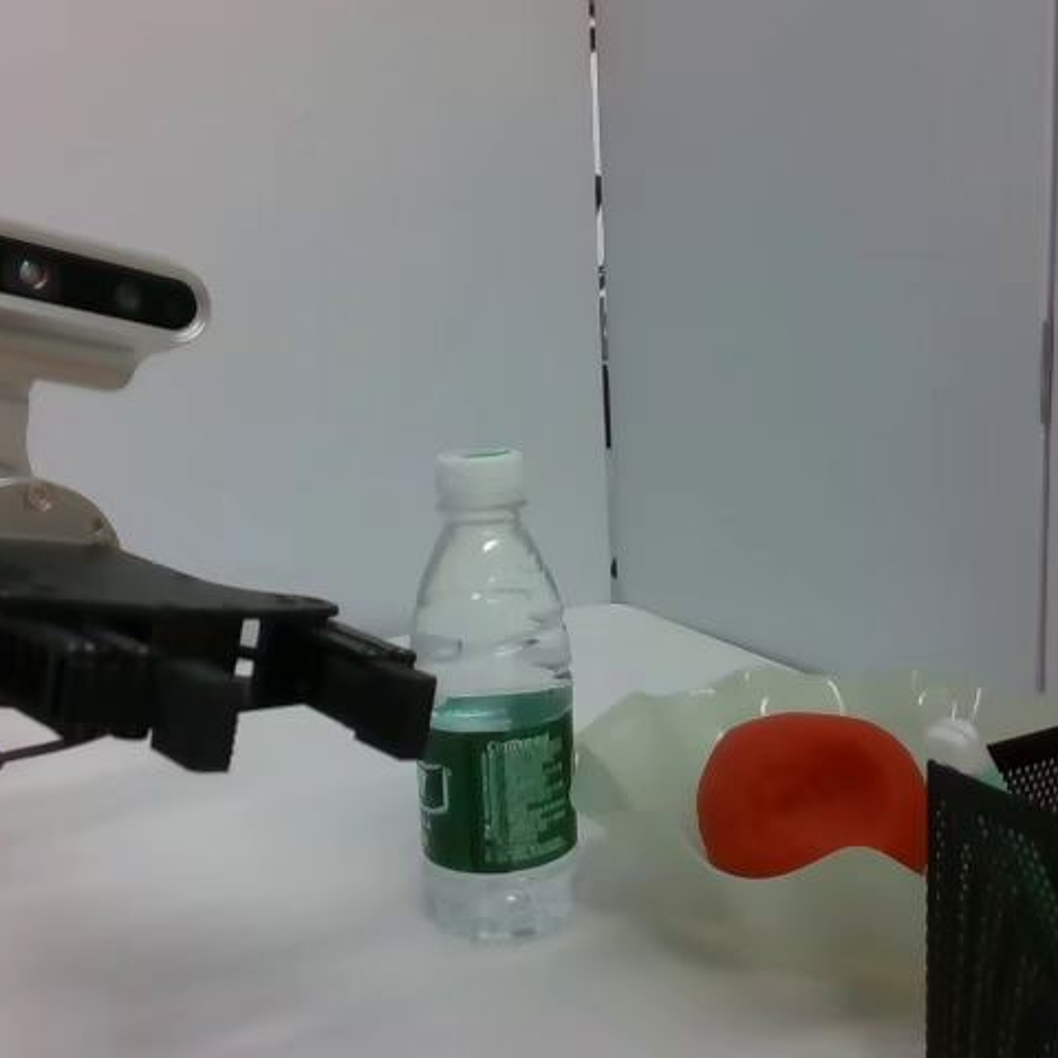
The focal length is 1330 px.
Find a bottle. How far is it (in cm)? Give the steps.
Location: (490, 618)
Endpoints: (483, 453), (504, 939)
Size in pixels = √((504 − 483)² + (939 − 453)²) = 486 px
Physical size ≈ 18.1 cm
Depth = focal length × physical size ÷ size in pixels = 1330 × 18.1 ÷ 486 = 49.5 cm
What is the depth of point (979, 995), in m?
0.347
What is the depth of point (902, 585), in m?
0.732
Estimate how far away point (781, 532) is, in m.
0.819
